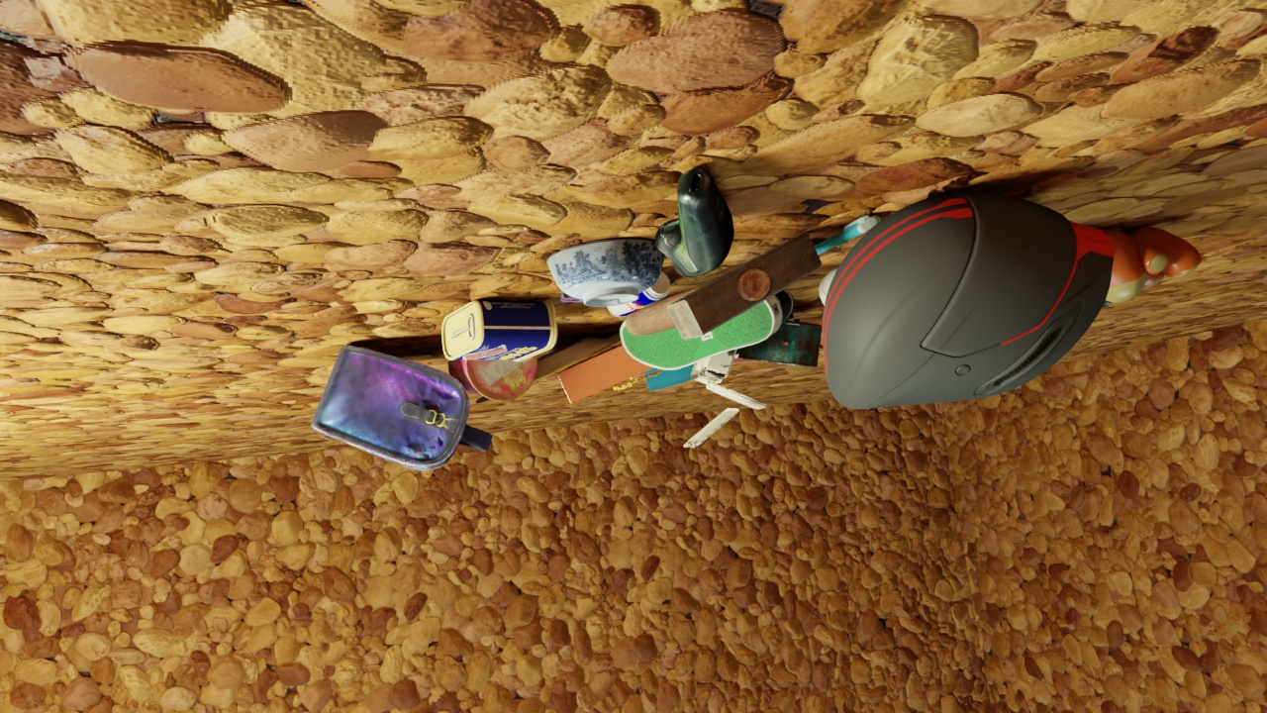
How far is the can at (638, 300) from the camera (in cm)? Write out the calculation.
Edge pixels: (613, 316), (669, 279)
Real size ≈ 7.3 cm
Size in the image = √((669 − 613)² + (316 − 279)²) = 67 px
Focal length ≈ 910 px
Distance = focal length × real size / size in the image = 910 × 7.3 / 67 = 99.1 cm
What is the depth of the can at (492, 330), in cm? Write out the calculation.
Edge pixels: (441, 330), (557, 329)
Real size ≈ 13.3 cm
Size in the image = √((557 − 441)² + (330 − 329)²) = 116 px
Distance = focal length × real size / size in the image = 910 × 13.3 / 116 = 104.3 cm
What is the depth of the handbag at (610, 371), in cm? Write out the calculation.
Edge pixels: (568, 401), (649, 366)
Real size ≈ 12.0 cm
Size in the image = √((649 − 568)² + (401 − 366)²) = 88 px
Distance = focal length × real size / size in the image = 910 × 12.0 / 88 = 124.1 cm
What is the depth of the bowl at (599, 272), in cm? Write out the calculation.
Edge pixels: (551, 275), (663, 259)
Real size ≈ 10.8 cm
Size in the image = √((663 − 551)² + (275 − 259)²) = 113 px
Distance = focal length × real size / size in the image = 910 × 10.8 / 113 = 87.0 cm
